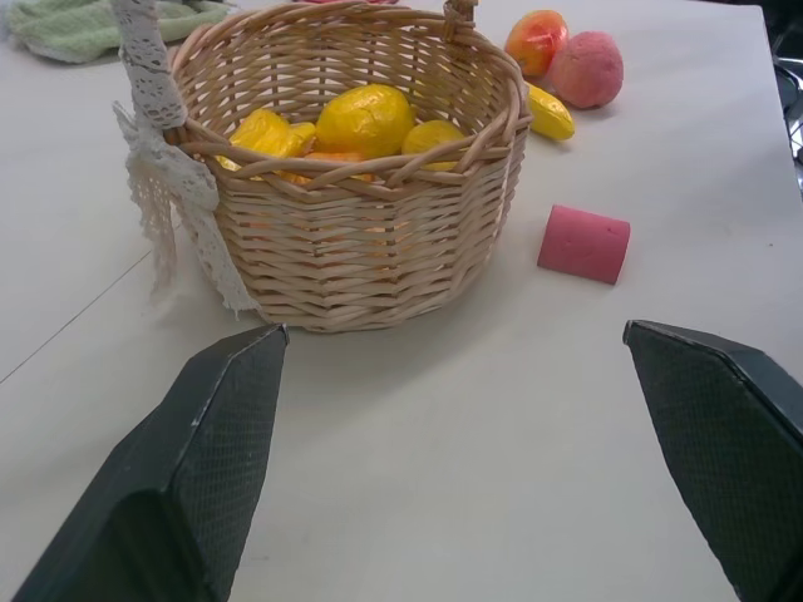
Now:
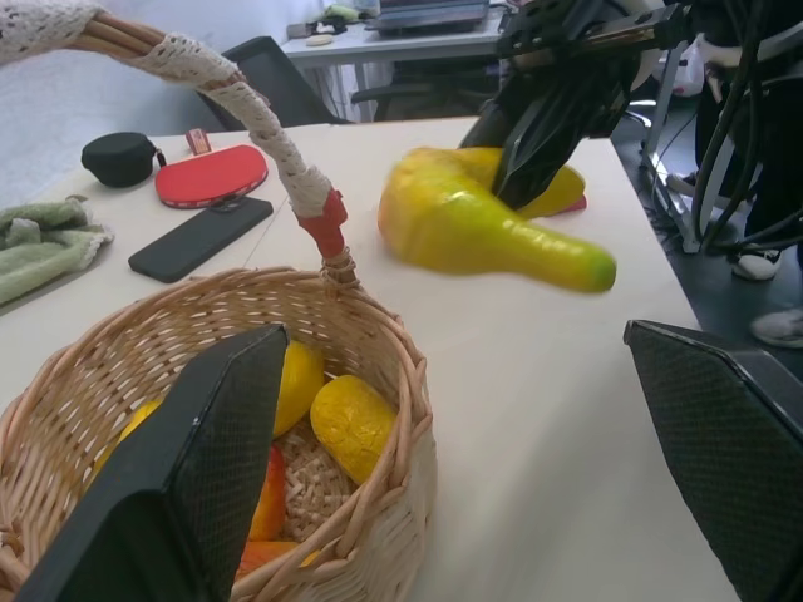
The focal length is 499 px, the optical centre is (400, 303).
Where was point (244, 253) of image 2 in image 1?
hidden
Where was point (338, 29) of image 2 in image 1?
out of view
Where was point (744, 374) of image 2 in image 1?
on the gripper
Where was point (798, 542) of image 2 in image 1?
on the gripper
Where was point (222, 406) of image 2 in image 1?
on the gripper
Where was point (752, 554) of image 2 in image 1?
on the gripper
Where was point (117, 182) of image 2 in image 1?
out of view
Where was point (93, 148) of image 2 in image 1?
out of view
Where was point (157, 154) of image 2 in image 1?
out of view
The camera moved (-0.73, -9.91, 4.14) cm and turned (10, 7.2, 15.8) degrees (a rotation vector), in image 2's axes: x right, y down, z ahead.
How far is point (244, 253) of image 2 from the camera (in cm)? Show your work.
In image 1: hidden, so can't triangulate
Depth ~ 54.8 cm
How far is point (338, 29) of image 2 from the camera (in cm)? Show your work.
In image 1: out of view, so can't triangulate
Depth ~ 134.9 cm
